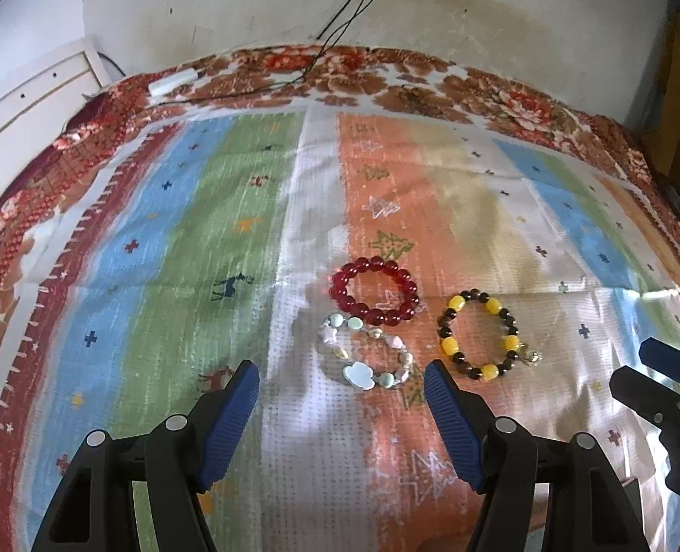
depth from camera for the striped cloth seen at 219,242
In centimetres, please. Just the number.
27.3
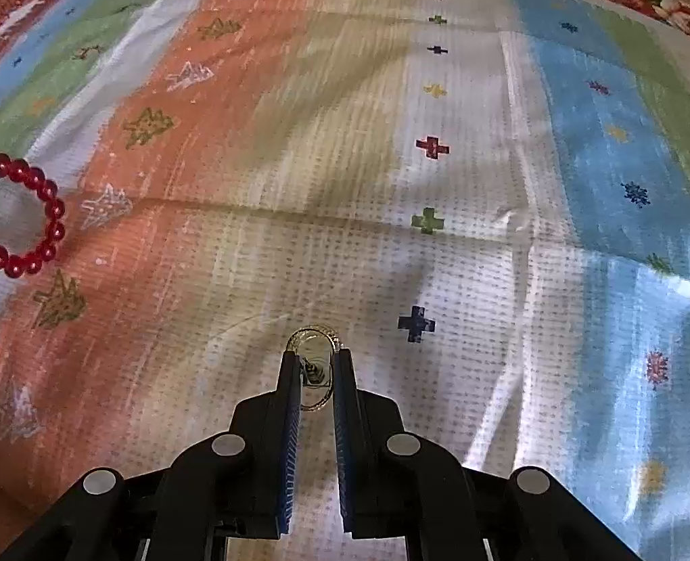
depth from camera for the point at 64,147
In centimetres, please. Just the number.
24.7
